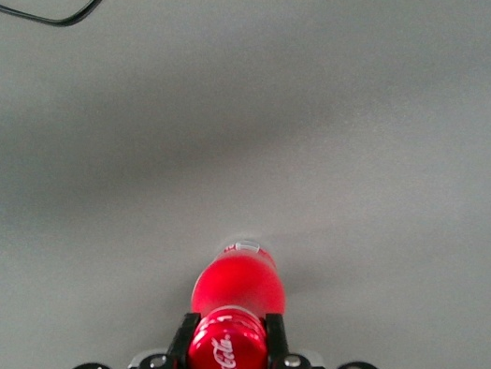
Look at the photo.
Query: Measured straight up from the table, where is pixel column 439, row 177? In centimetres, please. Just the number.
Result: 0.0
